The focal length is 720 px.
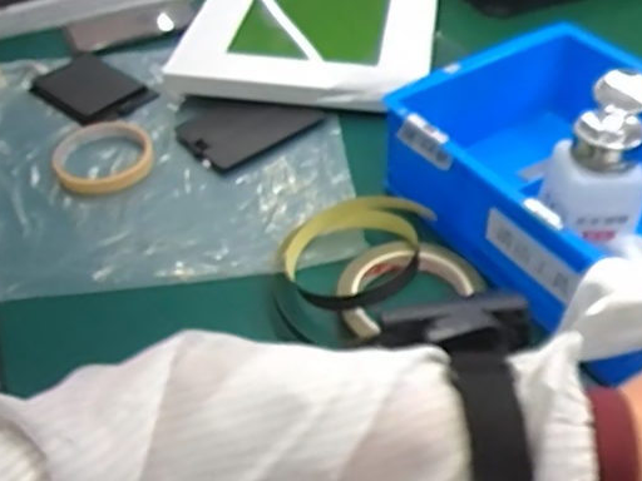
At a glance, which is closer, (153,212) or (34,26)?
(153,212)

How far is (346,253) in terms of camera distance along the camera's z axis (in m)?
0.54

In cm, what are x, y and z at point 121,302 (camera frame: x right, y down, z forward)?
(-15.2, 4.7, 54.4)

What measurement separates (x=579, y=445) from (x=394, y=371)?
7.4cm

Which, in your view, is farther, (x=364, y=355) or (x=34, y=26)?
(x=34, y=26)

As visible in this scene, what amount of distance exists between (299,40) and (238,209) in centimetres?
35.4

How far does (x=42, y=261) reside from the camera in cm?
56.0

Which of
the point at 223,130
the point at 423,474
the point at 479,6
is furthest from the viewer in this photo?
the point at 479,6

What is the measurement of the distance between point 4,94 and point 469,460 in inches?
26.14

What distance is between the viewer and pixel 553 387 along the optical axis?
26.6cm

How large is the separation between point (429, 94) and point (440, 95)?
1.3 centimetres

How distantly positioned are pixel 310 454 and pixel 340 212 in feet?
0.99

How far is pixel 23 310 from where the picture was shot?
0.53 meters

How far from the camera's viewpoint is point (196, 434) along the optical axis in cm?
27.4

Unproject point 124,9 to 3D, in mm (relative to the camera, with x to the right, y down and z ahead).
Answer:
(-245, -289, 893)

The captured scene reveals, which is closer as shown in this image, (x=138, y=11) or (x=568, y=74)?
(x=568, y=74)

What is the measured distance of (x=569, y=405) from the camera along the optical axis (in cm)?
26.8

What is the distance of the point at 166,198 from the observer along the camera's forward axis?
0.60m

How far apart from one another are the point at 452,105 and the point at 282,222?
167mm

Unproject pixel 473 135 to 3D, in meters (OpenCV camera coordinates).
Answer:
(0.131, -0.090, 0.621)

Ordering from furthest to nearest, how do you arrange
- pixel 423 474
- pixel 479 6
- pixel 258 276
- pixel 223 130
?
pixel 479 6 > pixel 223 130 > pixel 258 276 > pixel 423 474

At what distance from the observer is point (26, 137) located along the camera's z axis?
67.1 cm

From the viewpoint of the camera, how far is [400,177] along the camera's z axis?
0.57 m
